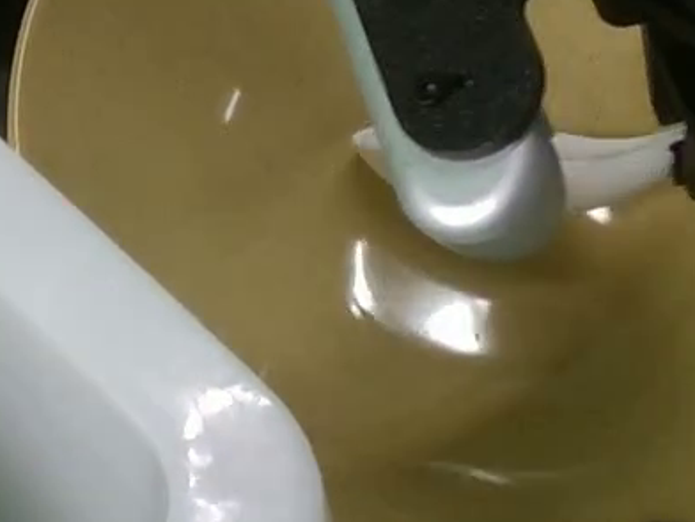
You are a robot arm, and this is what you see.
Point column 624, row 288 is at a depth of 40.7 centimetres.
Point column 628, row 462 is at a depth of 36.6 centimetres.
Point column 658, row 348 is at a depth of 39.0 centimetres.
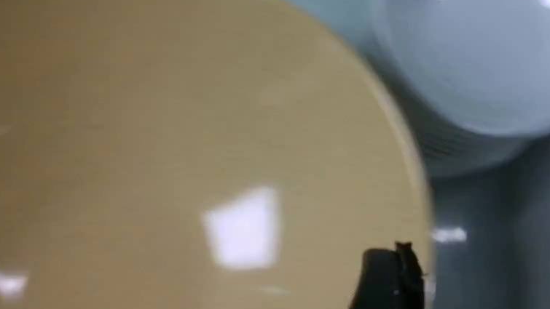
Point column 224, row 109 is at a depth of 29.3 centimetres.
Point column 541, row 25 is at a depth of 33.6 centimetres.
Point column 122, row 56 is at a depth of 28.0 centimetres.
